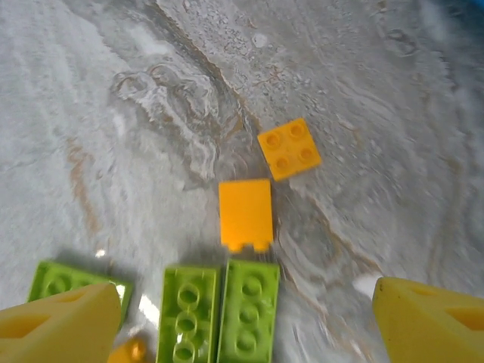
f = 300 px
Express, in the camera's frame, the shift needed to bring the orange brick near 288,147 to the location of the lime green brick near 246,338: left/right, up/down, forward/back. In centimeters, please.
Answer:
left: 2.7, down: 11.5, back: 1.1
Would you say the orange brick near 288,147 is narrower than 8cm?
Answer:
yes
